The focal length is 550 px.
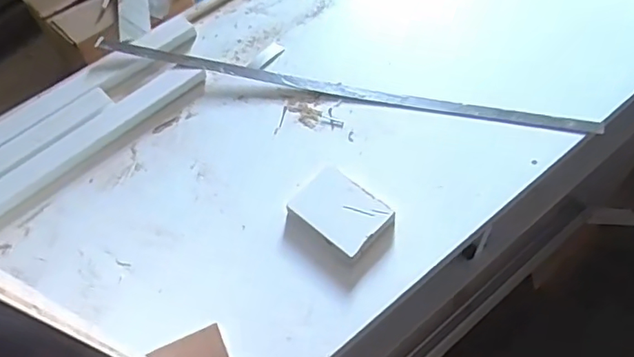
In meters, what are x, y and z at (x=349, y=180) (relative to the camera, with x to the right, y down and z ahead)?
(0.040, 0.002, 0.692)

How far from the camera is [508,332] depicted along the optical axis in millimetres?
1331

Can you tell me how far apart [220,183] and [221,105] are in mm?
137

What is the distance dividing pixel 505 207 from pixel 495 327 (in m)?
0.763

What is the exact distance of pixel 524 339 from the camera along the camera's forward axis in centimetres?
132.8

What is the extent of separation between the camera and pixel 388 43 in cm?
86.6

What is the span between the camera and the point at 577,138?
2.394 ft

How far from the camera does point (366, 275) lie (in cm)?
64.4

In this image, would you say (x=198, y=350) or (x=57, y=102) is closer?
(x=198, y=350)

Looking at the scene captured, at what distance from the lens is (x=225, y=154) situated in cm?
76.5

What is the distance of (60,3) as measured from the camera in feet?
5.983

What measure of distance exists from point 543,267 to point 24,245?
1174mm

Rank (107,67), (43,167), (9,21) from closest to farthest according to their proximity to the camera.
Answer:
(43,167) → (107,67) → (9,21)

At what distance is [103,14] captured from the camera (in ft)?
5.720

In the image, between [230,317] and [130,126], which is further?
[130,126]

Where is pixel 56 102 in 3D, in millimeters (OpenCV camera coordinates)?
(-386, -113, 811)

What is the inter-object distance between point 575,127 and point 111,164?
2.106 ft

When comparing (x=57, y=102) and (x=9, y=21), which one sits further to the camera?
(x=9, y=21)

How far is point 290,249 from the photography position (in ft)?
2.221

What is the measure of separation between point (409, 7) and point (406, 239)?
1.418ft

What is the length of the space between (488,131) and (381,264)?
0.251 metres

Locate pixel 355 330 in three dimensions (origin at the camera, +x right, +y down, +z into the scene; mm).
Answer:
(43, 169, 609)

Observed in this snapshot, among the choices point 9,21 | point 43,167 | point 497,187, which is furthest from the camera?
point 9,21
